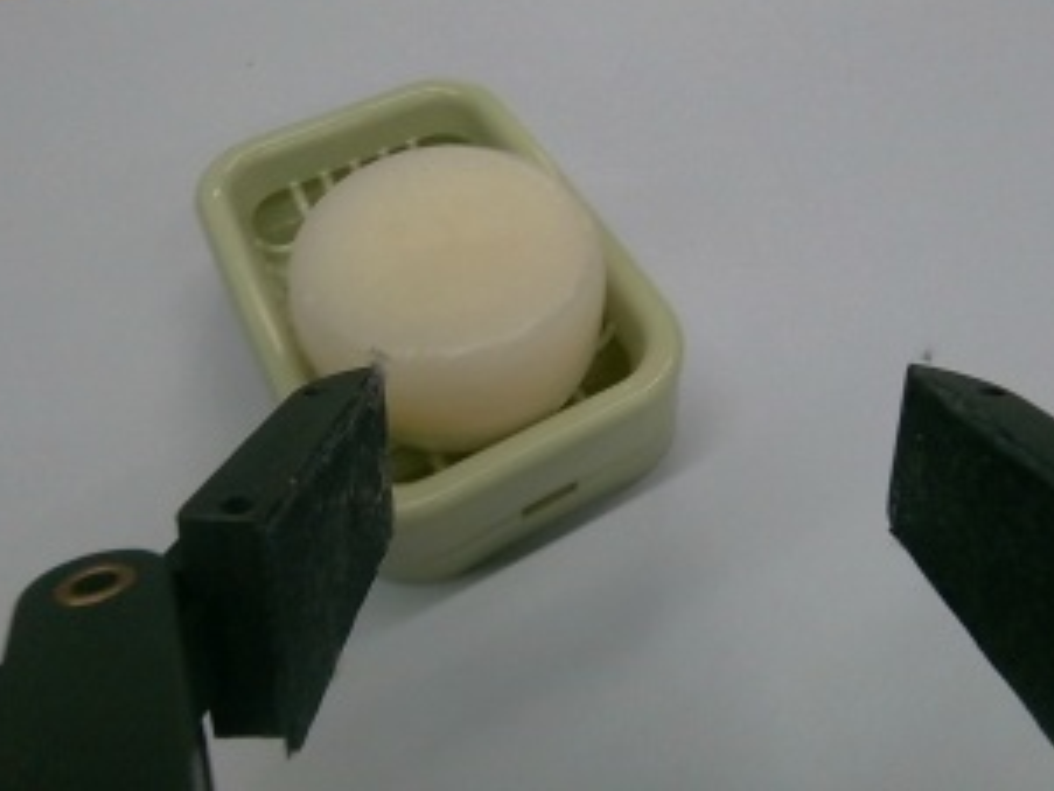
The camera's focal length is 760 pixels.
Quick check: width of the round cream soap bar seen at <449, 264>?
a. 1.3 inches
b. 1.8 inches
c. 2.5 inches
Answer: c
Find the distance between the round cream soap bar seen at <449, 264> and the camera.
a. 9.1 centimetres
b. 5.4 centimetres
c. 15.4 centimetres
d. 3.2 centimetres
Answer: c
